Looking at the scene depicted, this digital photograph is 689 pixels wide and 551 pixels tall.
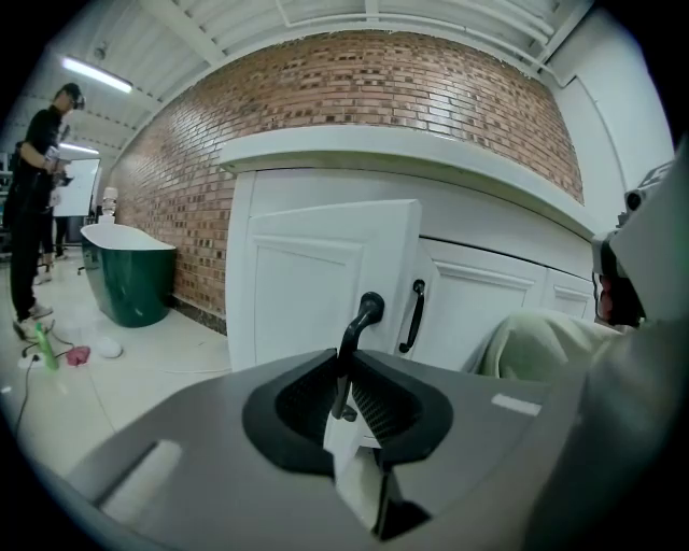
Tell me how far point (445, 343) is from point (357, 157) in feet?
1.06

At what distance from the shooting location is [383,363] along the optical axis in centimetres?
8.5

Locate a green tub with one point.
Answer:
(134, 283)

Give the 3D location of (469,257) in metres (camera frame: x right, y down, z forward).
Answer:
(0.192, -0.023, 0.215)

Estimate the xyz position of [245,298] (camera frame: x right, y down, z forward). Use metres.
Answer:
(-0.189, 0.049, 0.278)

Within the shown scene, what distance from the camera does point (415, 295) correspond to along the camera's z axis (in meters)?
0.23

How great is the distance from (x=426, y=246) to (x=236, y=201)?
350 millimetres

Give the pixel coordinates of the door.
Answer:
[322, 273]

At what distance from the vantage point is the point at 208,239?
83.4cm

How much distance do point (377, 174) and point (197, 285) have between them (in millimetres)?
1285

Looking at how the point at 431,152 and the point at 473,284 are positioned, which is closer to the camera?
the point at 431,152

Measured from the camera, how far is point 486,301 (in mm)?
218

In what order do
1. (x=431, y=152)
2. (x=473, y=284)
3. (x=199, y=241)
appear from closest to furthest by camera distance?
(x=431, y=152) < (x=473, y=284) < (x=199, y=241)

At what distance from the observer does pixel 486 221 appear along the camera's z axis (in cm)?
20.4

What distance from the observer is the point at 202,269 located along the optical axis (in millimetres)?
867

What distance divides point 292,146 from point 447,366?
44.3cm

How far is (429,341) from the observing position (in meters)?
0.24

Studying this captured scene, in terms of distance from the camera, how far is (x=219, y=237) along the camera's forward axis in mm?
818

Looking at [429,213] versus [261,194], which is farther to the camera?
[261,194]
